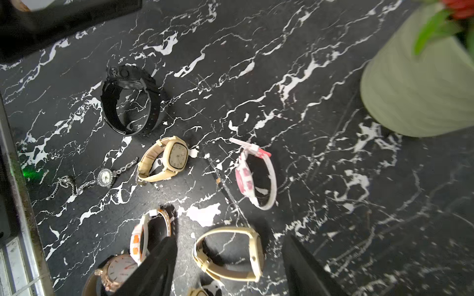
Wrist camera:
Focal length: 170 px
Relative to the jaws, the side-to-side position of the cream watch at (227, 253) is 1 cm to the left.
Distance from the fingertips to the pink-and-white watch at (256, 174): 11 cm.
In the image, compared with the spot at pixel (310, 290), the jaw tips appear higher.
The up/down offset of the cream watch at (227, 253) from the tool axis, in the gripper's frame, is 10 cm down.
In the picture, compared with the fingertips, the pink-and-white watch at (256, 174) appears higher.
